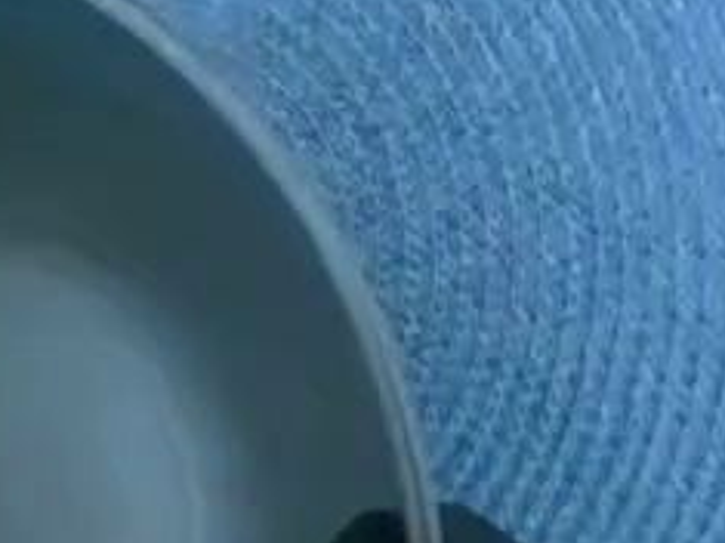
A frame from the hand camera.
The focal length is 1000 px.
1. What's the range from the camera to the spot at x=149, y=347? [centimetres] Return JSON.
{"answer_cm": 14.0}
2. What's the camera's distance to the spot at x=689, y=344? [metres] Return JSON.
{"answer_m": 0.191}
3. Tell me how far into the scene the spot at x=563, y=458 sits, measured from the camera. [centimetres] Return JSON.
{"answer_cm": 18.9}
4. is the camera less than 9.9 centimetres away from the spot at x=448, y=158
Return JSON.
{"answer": false}
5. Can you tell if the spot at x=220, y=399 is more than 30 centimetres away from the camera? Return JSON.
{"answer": false}
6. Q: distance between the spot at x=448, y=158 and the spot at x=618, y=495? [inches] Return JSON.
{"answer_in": 2.8}
